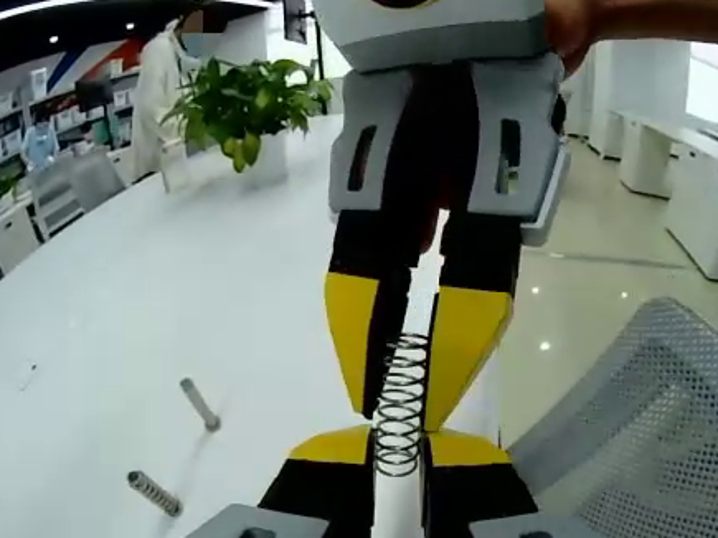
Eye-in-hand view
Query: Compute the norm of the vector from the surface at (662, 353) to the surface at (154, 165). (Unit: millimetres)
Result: approximately 1601mm
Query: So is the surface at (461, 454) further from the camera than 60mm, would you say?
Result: yes
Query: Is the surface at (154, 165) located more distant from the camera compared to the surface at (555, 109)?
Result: yes
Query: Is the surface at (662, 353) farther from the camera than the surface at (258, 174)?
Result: no
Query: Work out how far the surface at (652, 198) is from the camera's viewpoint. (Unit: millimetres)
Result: approximately 2571mm
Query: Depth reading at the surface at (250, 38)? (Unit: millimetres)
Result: approximately 4728mm
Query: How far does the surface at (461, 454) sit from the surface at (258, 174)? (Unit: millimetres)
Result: approximately 795mm
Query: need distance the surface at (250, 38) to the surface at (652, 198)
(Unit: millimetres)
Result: approximately 6178mm
